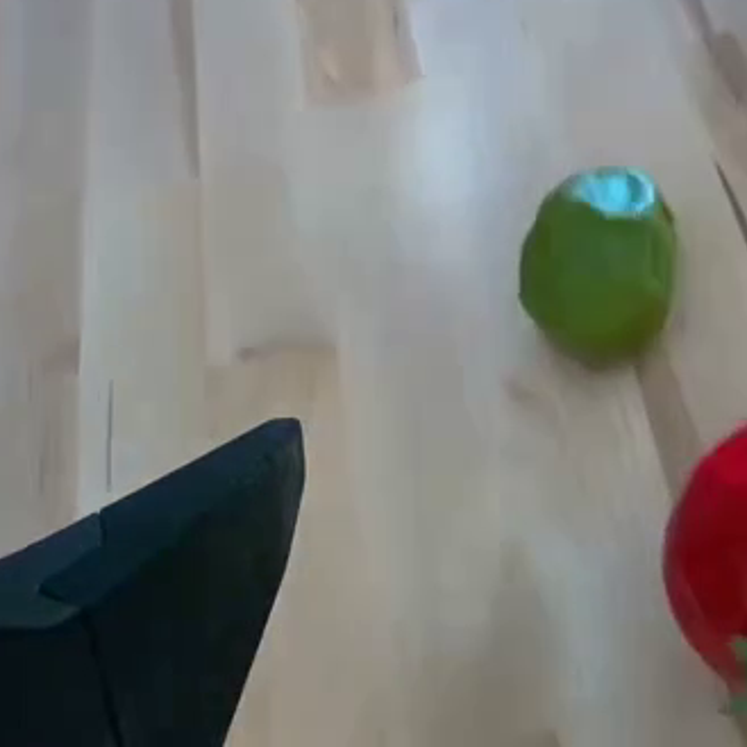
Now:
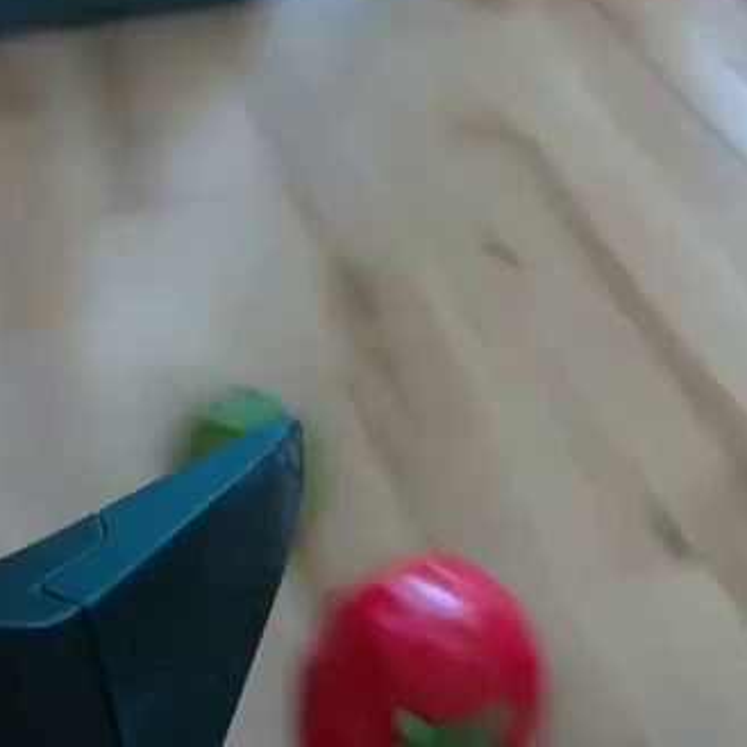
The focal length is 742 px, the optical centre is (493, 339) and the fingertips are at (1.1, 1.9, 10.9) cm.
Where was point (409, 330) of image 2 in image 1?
out of view
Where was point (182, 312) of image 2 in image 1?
[523, 87]
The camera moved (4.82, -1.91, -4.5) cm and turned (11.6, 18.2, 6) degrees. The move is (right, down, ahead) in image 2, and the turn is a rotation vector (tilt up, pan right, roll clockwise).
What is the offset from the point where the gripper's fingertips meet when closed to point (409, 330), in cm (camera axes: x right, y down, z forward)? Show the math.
Match in image 1: out of view, so can't triangulate
Depth ≈ 30.8 cm
Right of the camera = (x − centre x) × depth / focal length = (409 − 493) × 30.8 / 742 = -3.5 cm
Down from the camera = (y − centre y) × depth / focal length = (330 − 339) × 30.8 / 742 = -0.4 cm
Offset = (right, down, depth) − fingertips = (-3.5, -0.4, 30.8) − (1.1, 1.9, 10.9) = (-4.6, -2.3, 19.9) cm
If I closed now, would that point be between the fingertips? no
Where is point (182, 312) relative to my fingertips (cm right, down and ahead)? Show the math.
Match in image 1: (523, 87)
Lens distortion: small
Without the rotation = (523, 87) rotated by (-11.6, -18.2, -6) degrees = (267, 250)
Parallax in x = 267 − 182 = 85 px
Pixels from centre = 267 − 493 = -226 px
Depth = (focal length × move right − pixels from centre × move ahead) / parallax = (742 × 4.82 − (-226) × (-4.5)) / 85 = (3576.44 − 1017) / 85 = 2559.44 / 85 = 30.1 cm
Right of the camera = (x − centre x) × depth / focal length = (182 − 493) × 30.1 / 742 = -12.6 cm
Down from the camera = (y − centre y) × depth / focal length = (312 − 339) × 30.1 / 742 = -1.1 cm
Offset = (right, down, depth) − fingertips = (-12.6, -1.1, 30.1) − (1.1, 1.9, 10.9) = (-13.7, -3.0, 19.2) cm
If I closed now, would that point be between the fingertips? no
